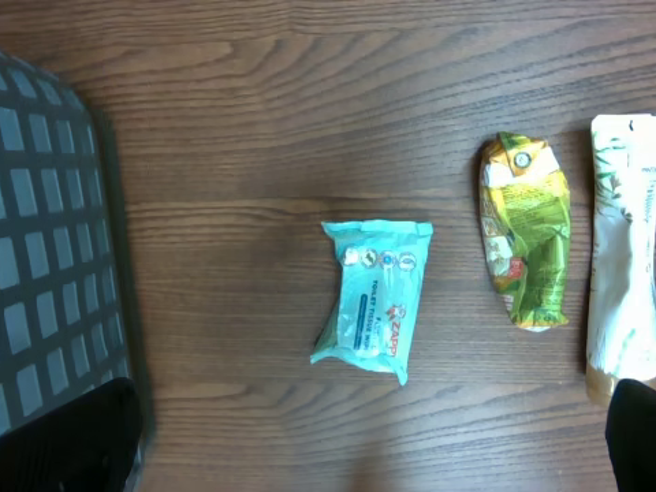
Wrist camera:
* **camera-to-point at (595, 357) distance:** 12.3 inches
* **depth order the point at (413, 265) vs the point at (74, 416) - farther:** The point at (413, 265)
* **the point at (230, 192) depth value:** 14.7 inches
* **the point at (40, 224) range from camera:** 10.9 inches
